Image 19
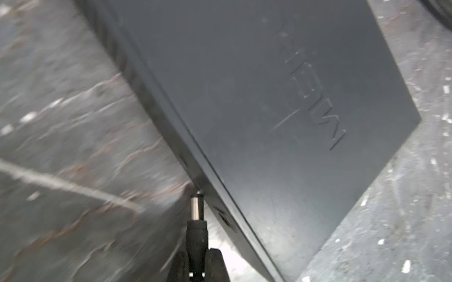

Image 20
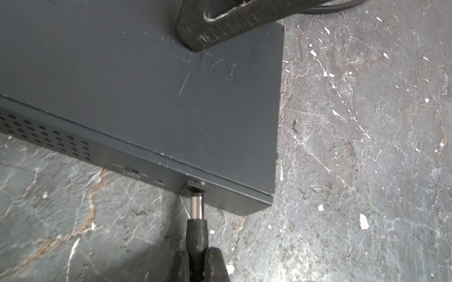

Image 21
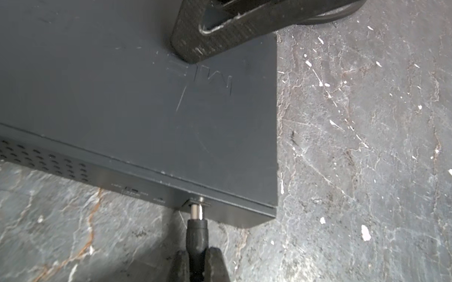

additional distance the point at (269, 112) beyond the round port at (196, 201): 3 centimeters
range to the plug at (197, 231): 9 centimeters
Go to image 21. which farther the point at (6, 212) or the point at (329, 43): the point at (329, 43)
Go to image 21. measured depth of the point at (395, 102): 22 centimeters
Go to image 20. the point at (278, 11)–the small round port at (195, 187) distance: 8 centimeters
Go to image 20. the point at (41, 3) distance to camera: 10 centimeters
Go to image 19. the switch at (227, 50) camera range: 9 centimeters
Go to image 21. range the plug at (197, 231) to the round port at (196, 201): 1 centimeter
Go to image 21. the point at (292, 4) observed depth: 10 centimeters
